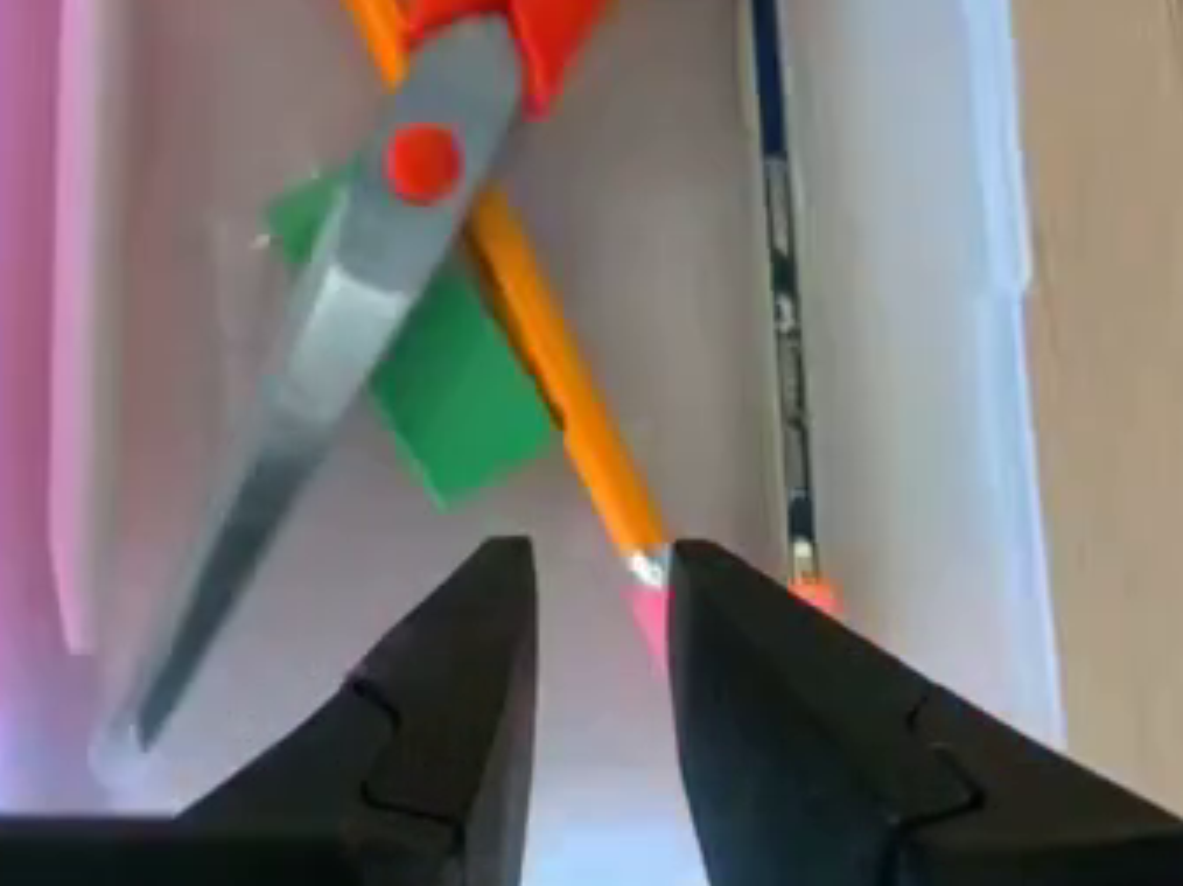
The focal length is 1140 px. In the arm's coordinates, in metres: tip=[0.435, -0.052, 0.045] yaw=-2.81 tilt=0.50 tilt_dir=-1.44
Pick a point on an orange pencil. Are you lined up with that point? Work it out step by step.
Orange pencil: pixel (561, 407)
Going straight down, the gripper lands at: (550, 588)
Offset right in the picture ≈ 0.001 m
Offset up in the picture ≈ 0.024 m
Picture right, in the arm's axes = (cos(yaw), sin(yaw)) = (cos(-2.81), sin(-2.81)) = (-0.946, -0.326)
Picture up, in the arm's axes = (-sin(yaw), cos(yaw)) = (0.326, -0.946)
Move = offset right · picture right + offset up · picture up = 0.001 · (-0.946, -0.326) + 0.024 · (0.326, -0.946) = (0.007, -0.023) m
Goal = tip + move = (0.435, -0.052) + (0.007, -0.023) = (0.442, -0.075) m
Distance to move = √(0.007² + (-0.023)²) = 0.024 m
Lined up (within 0.02 m)? 0.024 ≥ 0.02, so no
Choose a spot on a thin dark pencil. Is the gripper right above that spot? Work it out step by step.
Thin dark pencil: pixel (778, 218)
Going straight down, the gripper lands at: (550, 588)
Offset right in the picture ≈ 0.035 m
Offset up in the picture ≈ 0.055 m
Picture right, in the arm's axes = (cos(yaw), sin(yaw)) = (cos(-2.81), sin(-2.81)) = (-0.946, -0.326)
Picture up, in the arm's axes = (-sin(yaw), cos(yaw)) = (0.326, -0.946)
Move = offset right · picture right + offset up · picture up = 0.035 · (-0.946, -0.326) + 0.055 · (0.326, -0.946) = (-0.015, -0.063) m
Goal = tip + move = (0.435, -0.052) + (-0.015, -0.063) = (0.420, -0.115) m
Distance to move = √((-0.015)² + (-0.063)²) = 0.065 m
Lined up (within 0.02 m)? 0.065 ≥ 0.02, so no
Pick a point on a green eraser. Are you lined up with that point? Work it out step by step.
Green eraser: pixel (442, 390)
Going straight down, the gripper lands at: (550, 588)
Offset right in the picture ≈ -0.015 m
Offset up in the picture ≈ 0.026 m
Picture right, in the arm's axes = (cos(yaw), sin(yaw)) = (cos(-2.81), sin(-2.81)) = (-0.946, -0.326)
Picture up, in the arm's axes = (-sin(yaw), cos(yaw)) = (0.326, -0.946)
Move = offset right · picture right + offset up · picture up = -0.015 · (-0.946, -0.326) + 0.026 · (0.326, -0.946) = (0.023, -0.020) m
Goal = tip + move = (0.435, -0.052) + (0.023, -0.020) = (0.458, -0.072) m
Distance to move = √(0.023² + (-0.020)²) = 0.030 m
Lined up (within 0.02 m)? 0.030 ≥ 0.02, so no
